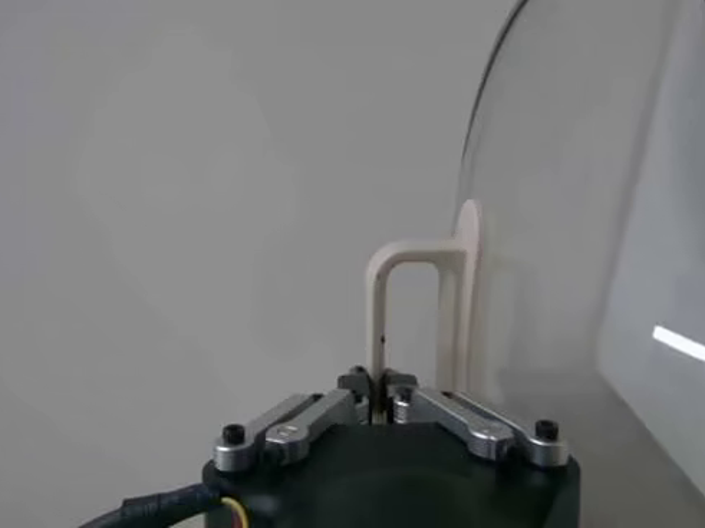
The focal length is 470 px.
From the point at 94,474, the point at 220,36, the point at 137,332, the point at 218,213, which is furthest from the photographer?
the point at 94,474

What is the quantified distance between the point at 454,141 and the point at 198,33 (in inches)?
12.73

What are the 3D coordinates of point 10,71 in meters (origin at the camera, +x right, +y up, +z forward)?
(-0.410, 0.231, 0.559)

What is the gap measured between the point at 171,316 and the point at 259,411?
187 millimetres

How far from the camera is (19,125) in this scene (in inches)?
23.03

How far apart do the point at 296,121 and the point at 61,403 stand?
1.798ft

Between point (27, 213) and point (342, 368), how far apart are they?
1.535 ft

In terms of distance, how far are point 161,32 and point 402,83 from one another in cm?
28.9

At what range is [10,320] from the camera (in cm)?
66.5

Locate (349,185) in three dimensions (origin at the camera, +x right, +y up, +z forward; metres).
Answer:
(-0.004, 0.096, 0.582)

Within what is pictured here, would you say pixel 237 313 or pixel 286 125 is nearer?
pixel 286 125

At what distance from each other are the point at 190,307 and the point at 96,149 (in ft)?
0.769

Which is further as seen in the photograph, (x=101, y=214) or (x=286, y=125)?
(x=101, y=214)

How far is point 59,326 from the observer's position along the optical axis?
662mm

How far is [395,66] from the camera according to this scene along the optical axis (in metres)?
0.537

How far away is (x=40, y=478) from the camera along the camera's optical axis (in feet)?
2.418

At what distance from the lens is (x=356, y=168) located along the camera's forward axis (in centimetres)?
57.5

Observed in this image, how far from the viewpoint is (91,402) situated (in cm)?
69.7

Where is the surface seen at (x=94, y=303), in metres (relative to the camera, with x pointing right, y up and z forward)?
(-0.362, -0.055, 0.653)

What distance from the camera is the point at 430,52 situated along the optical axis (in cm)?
53.0

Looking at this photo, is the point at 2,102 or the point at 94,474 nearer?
the point at 2,102

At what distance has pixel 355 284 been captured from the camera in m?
0.618

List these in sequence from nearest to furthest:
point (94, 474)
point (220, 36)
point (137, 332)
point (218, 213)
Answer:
point (220, 36) < point (218, 213) < point (137, 332) < point (94, 474)
